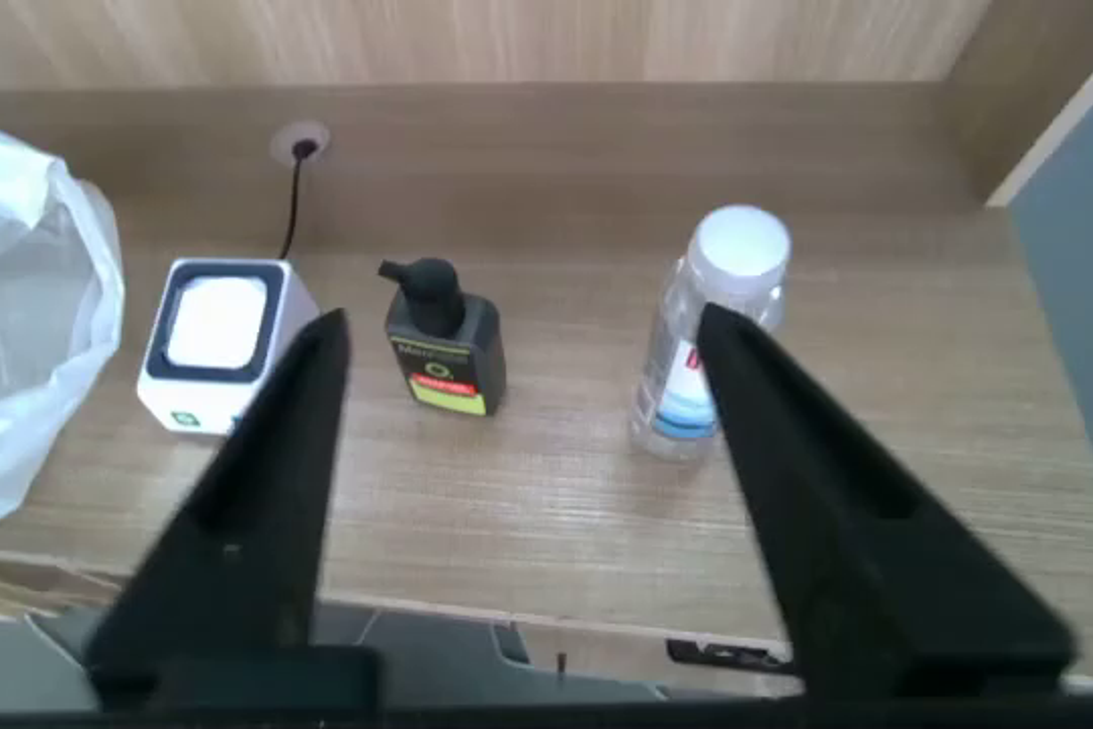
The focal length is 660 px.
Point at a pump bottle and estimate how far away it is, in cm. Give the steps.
Pixel: (438, 355)
Edge pixels: (392, 345), (500, 330)
Apparent size = √((500 − 392)² + (345 − 330)²) = 109 px
True size ≈ 6.7 cm
Depth = focal length × true size / apparent size = 660 × 6.7 / 109 = 40.6 cm
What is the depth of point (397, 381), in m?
0.50
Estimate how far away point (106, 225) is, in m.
0.49
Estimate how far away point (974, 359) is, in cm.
47.8
